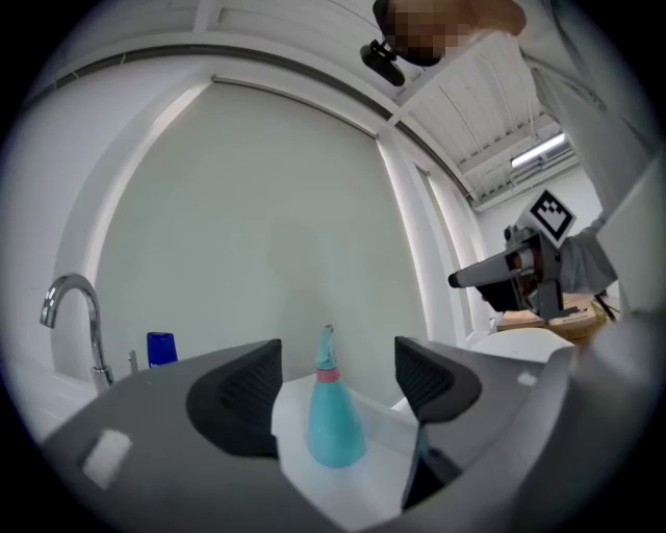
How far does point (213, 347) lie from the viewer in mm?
337

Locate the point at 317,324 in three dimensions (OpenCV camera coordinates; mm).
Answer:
(-61, 209, 523)

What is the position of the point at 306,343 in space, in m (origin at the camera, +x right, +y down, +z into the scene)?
(-0.096, 0.261, 0.483)

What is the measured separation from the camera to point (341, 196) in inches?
29.96

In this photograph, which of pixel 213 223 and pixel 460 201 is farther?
pixel 460 201

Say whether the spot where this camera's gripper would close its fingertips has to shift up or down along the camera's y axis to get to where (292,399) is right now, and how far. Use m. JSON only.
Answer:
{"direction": "down", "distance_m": 0.219}

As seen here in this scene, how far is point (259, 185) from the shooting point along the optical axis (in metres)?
0.534

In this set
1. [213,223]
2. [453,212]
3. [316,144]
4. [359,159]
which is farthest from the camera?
[453,212]

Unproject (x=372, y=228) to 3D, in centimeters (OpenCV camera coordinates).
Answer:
(19.7, -19.4, 82.3)

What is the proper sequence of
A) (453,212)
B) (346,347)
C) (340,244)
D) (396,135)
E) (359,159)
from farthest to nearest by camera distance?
1. (453,212)
2. (396,135)
3. (359,159)
4. (340,244)
5. (346,347)

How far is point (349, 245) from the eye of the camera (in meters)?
0.699

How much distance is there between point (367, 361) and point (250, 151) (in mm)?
1030

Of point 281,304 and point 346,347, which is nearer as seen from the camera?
point 281,304

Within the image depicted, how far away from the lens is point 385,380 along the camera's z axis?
1.993 feet

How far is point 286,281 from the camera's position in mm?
505

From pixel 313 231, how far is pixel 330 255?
0.117 meters

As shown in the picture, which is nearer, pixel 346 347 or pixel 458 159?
pixel 346 347

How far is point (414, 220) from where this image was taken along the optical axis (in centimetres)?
98.9

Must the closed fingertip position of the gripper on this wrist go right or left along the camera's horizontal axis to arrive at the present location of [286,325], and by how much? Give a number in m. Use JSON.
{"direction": "left", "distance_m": 0.163}

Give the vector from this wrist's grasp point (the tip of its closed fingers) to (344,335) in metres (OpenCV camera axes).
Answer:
(0.028, 0.219, 0.456)

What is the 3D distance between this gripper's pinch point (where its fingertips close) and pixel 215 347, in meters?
0.443

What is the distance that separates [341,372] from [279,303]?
346mm

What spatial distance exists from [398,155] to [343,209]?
0.886 meters

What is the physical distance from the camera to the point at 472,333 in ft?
3.761

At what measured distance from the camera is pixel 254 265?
46.1 cm

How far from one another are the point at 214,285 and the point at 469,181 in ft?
11.551

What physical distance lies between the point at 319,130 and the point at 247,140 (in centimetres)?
51.8
